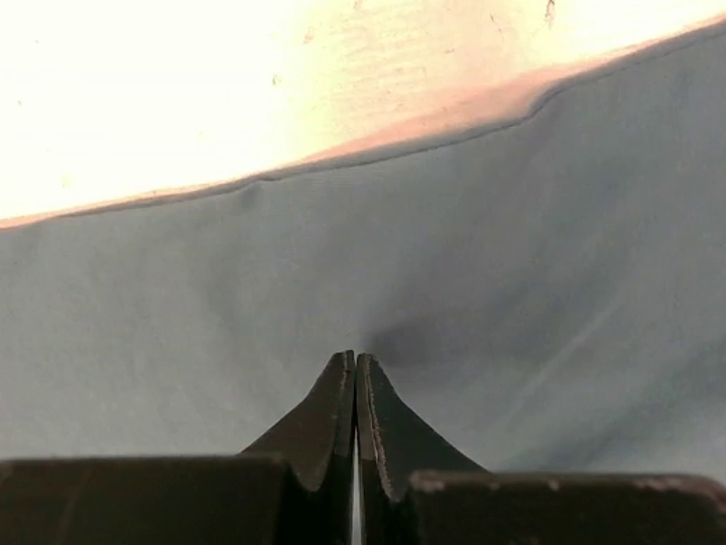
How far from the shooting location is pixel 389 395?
110 millimetres

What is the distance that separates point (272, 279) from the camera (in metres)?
0.164

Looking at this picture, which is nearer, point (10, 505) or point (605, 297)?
point (10, 505)

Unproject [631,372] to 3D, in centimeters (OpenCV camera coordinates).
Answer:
(7.6, 2.8, 15.3)

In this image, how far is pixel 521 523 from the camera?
3.1 centimetres

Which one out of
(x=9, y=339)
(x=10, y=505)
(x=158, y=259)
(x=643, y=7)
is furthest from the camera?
(x=9, y=339)

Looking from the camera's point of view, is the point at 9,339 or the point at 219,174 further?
the point at 9,339

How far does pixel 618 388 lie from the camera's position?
0.155 metres

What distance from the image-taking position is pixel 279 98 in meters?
0.146

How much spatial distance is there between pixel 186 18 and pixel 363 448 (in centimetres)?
11.9

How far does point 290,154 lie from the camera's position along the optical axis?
0.151 metres

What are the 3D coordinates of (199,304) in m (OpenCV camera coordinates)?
(-0.051, 0.010, 0.171)

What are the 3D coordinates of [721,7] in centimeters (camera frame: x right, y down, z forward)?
(7.8, -5.7, 12.1)

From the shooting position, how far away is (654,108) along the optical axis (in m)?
0.130

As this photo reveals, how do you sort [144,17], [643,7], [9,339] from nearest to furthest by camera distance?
1. [643,7]
2. [144,17]
3. [9,339]

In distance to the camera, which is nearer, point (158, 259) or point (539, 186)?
point (539, 186)

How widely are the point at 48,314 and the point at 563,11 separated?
178mm

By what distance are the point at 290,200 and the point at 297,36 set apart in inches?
1.64

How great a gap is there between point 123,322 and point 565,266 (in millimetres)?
138

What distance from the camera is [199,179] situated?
0.519ft

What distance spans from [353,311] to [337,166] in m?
0.042

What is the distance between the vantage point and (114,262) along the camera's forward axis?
0.564 feet
